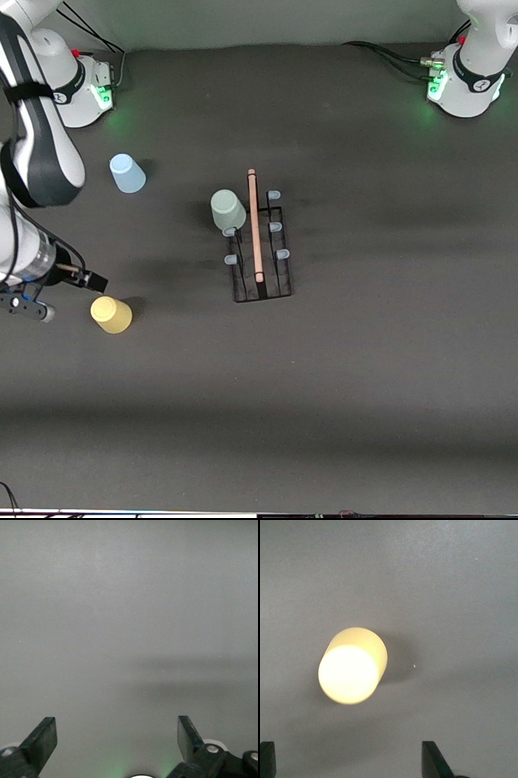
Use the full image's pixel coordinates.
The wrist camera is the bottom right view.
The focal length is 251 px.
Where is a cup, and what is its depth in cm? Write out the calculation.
Location: (351, 671)
Opposite edges: (325, 652), (380, 679)
Apparent size = sqrt((380 - 325)^2 + (679 - 652)^2) = 61 px
Real size ≈ 5.8 cm
Distance from the camera = focal length * real size / apparent size = 251 * 5.8 / 61 = 23.9 cm
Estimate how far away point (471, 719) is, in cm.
32.3
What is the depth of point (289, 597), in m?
0.30
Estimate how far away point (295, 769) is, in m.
0.35
